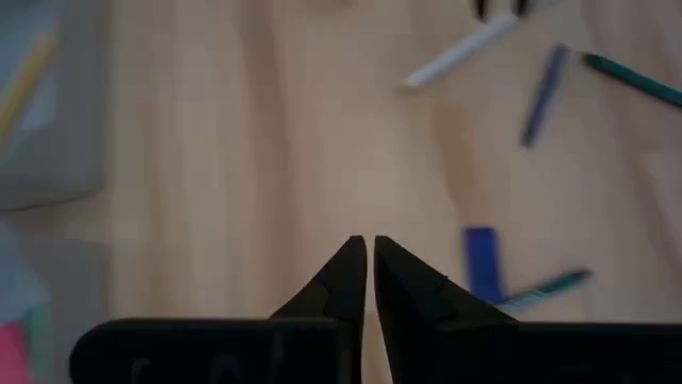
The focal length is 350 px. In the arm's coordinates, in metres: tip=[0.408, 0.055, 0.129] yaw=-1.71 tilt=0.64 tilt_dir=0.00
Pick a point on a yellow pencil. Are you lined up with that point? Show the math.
Yellow pencil: at (17, 94)
Going straight down, the gripper lands at: (379, 278)
Offset right in the image ≈ -0.288 m
Offset up in the image ≈ 0.145 m
Image right, in the arm's axes = (cos(yaw), sin(yaw)) = (cos(-1.71), sin(-1.71)) = (-0.139, -0.990)
Image up, in the arm's axes = (-sin(yaw), cos(yaw)) = (0.990, -0.139)
Move = offset right × image right + offset up × image up = -0.288 × (-0.139, -0.990) + 0.145 × (0.990, -0.139) = (0.184, 0.265) m
New position = tip + move = (0.408, 0.055) + (0.184, 0.265) = (0.592, 0.320) m
Distance to move = √(0.184² + 0.265²) = 0.323 m
Lined up (within 0.02 m)? 0.323 ≥ 0.02, so no
